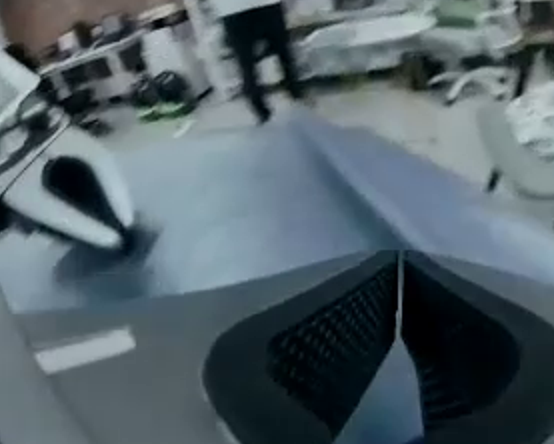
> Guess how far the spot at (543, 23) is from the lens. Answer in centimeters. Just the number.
116.4
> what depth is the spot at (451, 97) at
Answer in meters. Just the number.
1.481
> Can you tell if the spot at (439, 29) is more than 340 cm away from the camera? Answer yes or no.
No.
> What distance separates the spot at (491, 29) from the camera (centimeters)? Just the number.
111.6
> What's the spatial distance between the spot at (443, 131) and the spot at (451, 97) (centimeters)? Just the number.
27.6
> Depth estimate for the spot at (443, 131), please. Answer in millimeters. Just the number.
1431
